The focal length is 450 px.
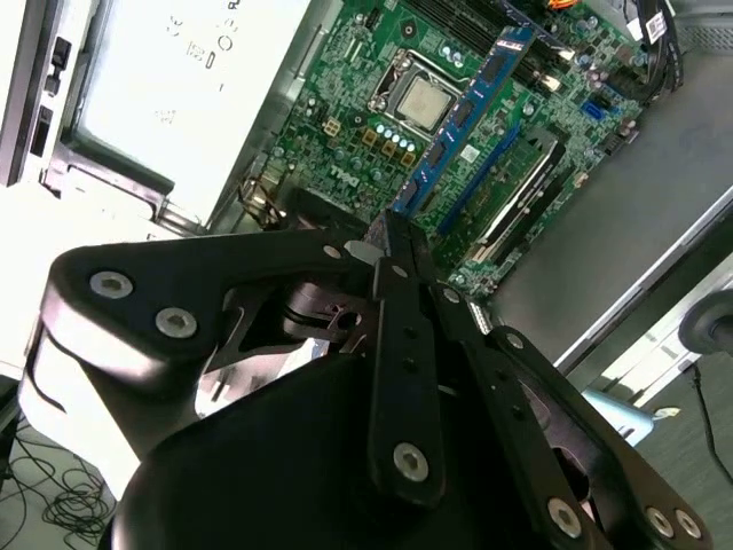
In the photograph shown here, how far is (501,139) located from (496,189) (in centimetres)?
5.6

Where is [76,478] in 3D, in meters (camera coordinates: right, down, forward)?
(-1.072, 0.764, 1.662)

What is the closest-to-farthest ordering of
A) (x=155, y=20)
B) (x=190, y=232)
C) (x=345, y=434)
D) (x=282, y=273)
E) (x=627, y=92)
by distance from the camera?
(x=345, y=434), (x=282, y=273), (x=155, y=20), (x=190, y=232), (x=627, y=92)

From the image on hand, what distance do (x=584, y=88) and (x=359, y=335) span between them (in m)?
0.344

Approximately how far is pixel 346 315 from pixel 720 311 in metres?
0.514

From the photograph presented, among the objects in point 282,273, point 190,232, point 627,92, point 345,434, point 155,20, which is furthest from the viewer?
point 627,92

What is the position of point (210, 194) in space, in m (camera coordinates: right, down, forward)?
(-0.084, -0.042, 0.245)

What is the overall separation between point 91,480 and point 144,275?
202.6 centimetres

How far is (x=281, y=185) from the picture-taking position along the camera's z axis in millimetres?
364

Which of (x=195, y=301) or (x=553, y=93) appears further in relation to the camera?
(x=553, y=93)

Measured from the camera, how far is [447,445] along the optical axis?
8.1cm

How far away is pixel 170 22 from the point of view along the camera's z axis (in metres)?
0.204

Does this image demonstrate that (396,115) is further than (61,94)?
Yes

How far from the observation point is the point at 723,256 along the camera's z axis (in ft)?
0.818

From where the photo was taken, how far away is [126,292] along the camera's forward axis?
73mm

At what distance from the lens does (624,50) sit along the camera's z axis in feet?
1.108

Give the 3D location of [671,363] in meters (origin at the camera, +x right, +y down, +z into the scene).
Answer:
(0.351, 0.105, 0.514)

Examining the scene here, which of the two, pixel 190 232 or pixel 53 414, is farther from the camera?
pixel 190 232

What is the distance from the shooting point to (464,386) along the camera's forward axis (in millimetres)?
94

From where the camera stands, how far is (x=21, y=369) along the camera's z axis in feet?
1.659

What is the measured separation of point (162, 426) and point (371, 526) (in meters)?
0.035

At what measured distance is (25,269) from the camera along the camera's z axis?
0.443m

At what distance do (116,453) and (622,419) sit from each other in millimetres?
570
